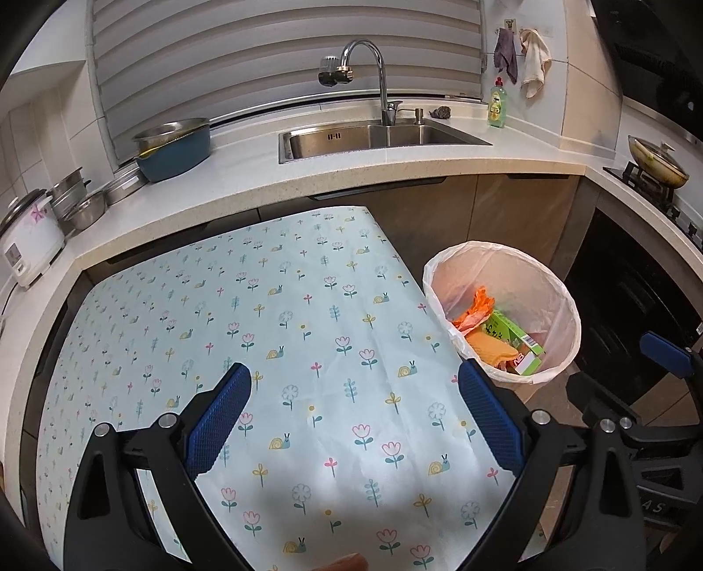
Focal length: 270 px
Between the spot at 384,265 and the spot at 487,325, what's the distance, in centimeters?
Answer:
about 24.6 centimeters
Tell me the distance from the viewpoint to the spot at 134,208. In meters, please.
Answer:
about 0.522 meters
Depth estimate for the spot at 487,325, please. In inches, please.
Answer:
about 17.8 inches
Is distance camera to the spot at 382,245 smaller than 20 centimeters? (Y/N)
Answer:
N
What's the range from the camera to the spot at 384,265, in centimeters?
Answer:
about 36.4 centimeters
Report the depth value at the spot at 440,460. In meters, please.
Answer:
about 0.180 meters
